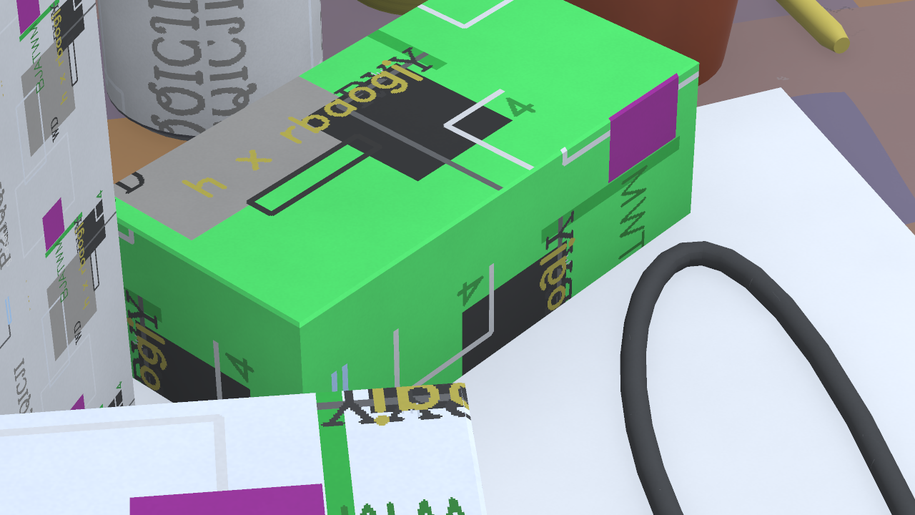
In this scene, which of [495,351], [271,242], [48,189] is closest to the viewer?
[48,189]

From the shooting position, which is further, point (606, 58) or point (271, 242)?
point (606, 58)

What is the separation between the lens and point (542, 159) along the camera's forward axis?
70.2cm

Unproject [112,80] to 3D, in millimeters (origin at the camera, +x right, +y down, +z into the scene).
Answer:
(-103, -53, 808)

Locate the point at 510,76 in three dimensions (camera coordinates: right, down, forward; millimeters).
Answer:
(14, -49, 734)

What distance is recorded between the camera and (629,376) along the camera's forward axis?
0.704m

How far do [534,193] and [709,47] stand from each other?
0.138m

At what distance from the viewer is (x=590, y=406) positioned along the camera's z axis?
2.311 feet

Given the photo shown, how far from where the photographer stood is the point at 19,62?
577 millimetres

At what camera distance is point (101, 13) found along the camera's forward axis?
0.798m

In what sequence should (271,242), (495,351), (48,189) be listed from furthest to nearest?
1. (495,351)
2. (271,242)
3. (48,189)

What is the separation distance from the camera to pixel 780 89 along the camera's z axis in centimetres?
82.2

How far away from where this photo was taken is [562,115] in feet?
2.358

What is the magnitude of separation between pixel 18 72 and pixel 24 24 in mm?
10

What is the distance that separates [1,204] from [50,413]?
199 millimetres

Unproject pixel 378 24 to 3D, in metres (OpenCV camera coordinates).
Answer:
(-0.025, -0.073, 0.858)

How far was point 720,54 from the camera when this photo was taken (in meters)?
0.831

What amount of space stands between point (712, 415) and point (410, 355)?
0.080 meters

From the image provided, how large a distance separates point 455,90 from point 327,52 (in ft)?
0.410

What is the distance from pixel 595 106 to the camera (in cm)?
72.2

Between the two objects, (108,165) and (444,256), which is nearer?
(108,165)

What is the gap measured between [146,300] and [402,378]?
68 mm

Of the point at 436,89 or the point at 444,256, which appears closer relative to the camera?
the point at 444,256
